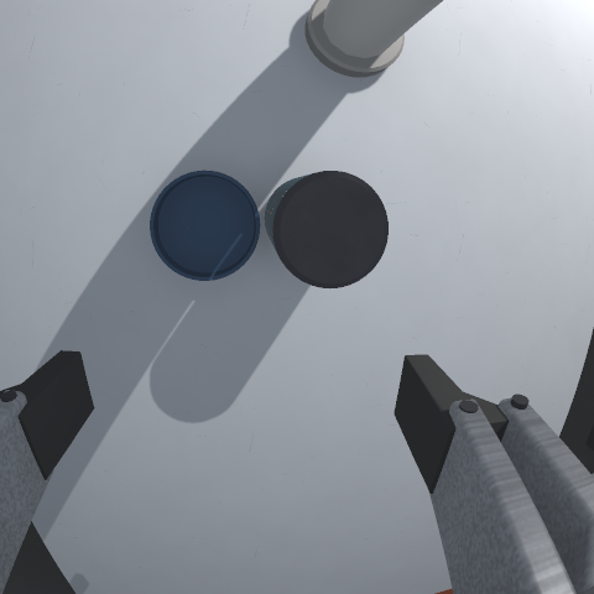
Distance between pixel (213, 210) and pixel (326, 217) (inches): 5
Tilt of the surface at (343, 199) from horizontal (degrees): 0
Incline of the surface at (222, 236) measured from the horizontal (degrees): 0
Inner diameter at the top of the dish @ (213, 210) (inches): 3
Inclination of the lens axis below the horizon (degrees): 72
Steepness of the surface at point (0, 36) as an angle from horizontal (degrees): 0
